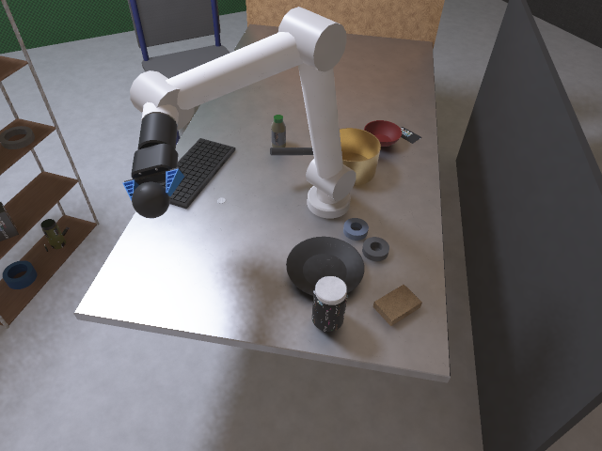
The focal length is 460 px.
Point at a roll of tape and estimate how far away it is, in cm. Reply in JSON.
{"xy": [375, 254], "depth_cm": 118.8}
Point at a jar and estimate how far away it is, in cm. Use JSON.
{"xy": [329, 303], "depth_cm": 96.8}
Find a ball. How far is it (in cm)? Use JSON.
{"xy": [150, 200], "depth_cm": 81.5}
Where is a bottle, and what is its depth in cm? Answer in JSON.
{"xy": [278, 132], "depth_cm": 146.9}
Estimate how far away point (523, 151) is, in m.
1.518
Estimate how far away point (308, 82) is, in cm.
97.0
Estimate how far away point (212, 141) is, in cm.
151.5
